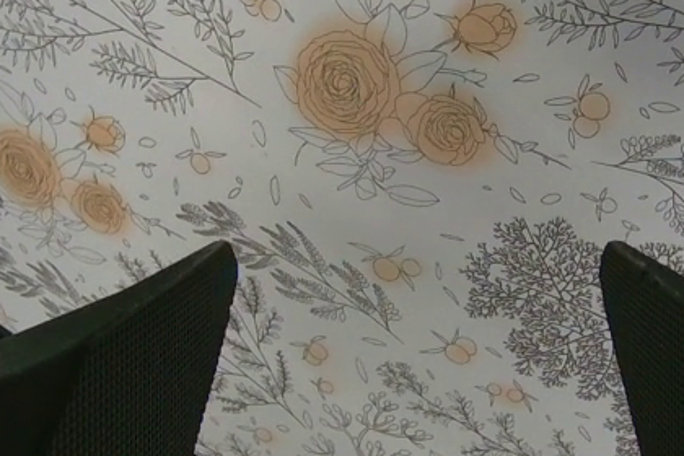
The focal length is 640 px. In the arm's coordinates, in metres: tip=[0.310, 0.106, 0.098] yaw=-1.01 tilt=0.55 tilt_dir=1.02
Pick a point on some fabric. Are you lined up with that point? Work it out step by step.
Fabric: pixel (543, 23)
Where the gripper would land: (485, 137)
Error right in the picture ~ 0.017 m
Error up in the picture ~ 0.041 m
Picture right, in the arm's axes = (cos(yaw), sin(yaw)) = (cos(-1.01), sin(-1.01)) = (0.532, -0.847)
Picture up, in the arm's axes = (-sin(yaw), cos(yaw)) = (0.847, 0.532)
Move = error right * picture right + error up * picture up = 0.017 * (0.532, -0.847) + 0.041 * (0.847, 0.532) = (0.044, 0.007) m
Target = tip + move = (0.310, 0.106) + (0.044, 0.007) = (0.354, 0.113) m
Length of the move = sqrt(0.044**2 + 0.007**2) = 0.045 m
Lined up (within 0.02 m)? 0.045 >= 0.02, so no
